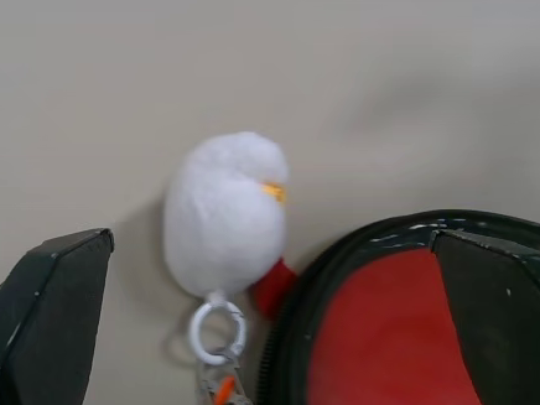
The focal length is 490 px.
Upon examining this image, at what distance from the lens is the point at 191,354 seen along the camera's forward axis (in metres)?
0.167

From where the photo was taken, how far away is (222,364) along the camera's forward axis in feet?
0.534

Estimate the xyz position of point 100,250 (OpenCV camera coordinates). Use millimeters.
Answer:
(-33, 10, 94)

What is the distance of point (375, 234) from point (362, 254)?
1.2 centimetres

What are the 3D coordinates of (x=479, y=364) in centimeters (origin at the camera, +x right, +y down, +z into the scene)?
(3.6, 2.8, 8.6)

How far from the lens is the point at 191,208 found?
16.6cm

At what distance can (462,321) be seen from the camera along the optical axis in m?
0.093

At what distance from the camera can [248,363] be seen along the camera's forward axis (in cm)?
16.5

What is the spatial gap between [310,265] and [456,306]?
9.4 centimetres

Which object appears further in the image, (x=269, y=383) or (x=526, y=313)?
(x=269, y=383)

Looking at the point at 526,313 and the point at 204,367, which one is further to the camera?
the point at 204,367

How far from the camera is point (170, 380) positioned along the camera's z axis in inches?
6.21

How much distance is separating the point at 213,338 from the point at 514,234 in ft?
0.446

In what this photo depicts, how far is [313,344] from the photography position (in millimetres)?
162

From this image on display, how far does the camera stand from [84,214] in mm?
205

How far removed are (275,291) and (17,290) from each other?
0.123 meters

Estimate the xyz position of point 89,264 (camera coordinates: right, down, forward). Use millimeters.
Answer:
(-33, 11, 87)

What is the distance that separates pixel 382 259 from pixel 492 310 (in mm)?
115

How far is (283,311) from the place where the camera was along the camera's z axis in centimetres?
17.2
